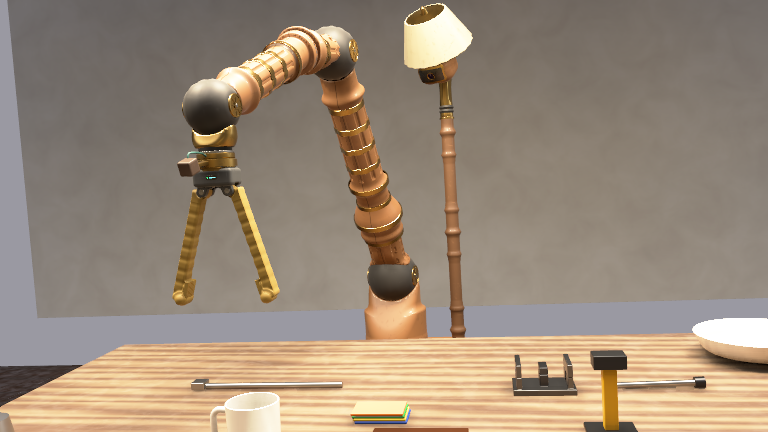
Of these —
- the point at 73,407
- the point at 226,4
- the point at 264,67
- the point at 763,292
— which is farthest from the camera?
the point at 226,4

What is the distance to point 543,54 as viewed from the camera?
5.766m

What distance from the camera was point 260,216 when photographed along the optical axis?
6252 mm

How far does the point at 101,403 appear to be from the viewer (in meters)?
1.415

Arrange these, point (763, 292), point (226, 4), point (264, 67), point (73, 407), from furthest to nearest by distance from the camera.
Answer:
1. point (226, 4)
2. point (763, 292)
3. point (73, 407)
4. point (264, 67)

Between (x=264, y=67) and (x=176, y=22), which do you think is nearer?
(x=264, y=67)

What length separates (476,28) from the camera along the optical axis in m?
5.833

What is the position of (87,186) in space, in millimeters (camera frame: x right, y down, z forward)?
(-2834, -282, 6489)

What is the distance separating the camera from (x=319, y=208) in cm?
616.3

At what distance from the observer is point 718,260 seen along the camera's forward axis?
18.634ft

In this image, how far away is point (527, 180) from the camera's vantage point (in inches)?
230.93

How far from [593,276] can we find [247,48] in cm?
367.2

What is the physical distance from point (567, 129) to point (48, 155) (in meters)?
4.847

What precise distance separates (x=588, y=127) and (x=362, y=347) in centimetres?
452.9

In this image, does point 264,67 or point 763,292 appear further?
point 763,292

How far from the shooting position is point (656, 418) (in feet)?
3.800

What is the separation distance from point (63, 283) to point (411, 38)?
18.999 feet

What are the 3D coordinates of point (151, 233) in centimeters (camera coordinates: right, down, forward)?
(-220.1, 16.6, 642.7)

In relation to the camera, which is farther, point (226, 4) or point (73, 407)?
point (226, 4)

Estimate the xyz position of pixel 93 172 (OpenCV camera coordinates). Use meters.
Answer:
(-2.768, -0.414, 6.469)

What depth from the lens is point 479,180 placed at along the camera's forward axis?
19.446 ft

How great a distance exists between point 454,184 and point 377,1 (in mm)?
4309

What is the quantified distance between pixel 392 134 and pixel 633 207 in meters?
2.155
